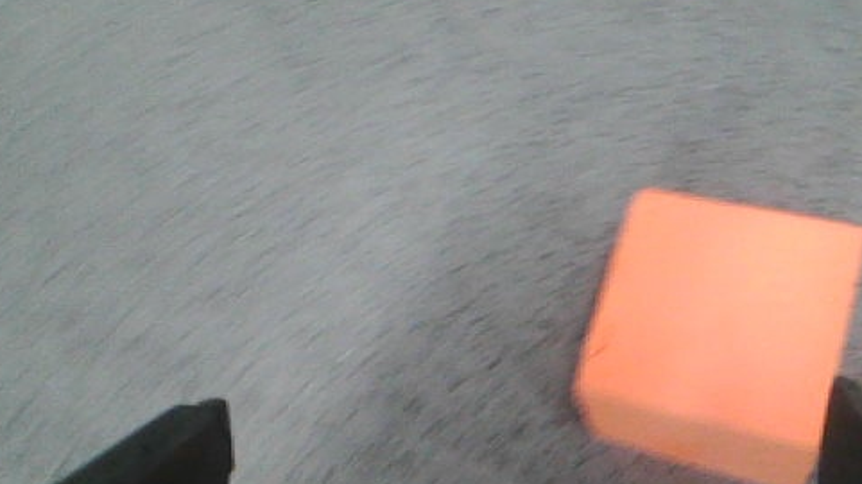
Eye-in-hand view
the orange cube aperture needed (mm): 62
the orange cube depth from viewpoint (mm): 223
